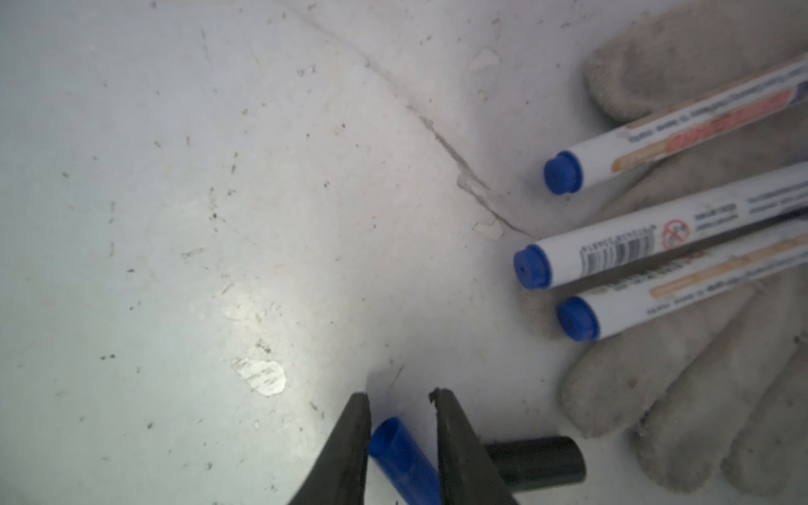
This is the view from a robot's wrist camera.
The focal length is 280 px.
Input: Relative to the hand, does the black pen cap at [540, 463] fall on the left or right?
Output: Right.
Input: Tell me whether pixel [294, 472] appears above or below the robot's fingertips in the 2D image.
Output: Below.
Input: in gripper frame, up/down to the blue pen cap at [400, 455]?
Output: 12 mm down.
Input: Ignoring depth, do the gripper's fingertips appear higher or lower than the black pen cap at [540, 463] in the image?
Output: Higher.
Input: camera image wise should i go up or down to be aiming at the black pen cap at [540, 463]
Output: Down.
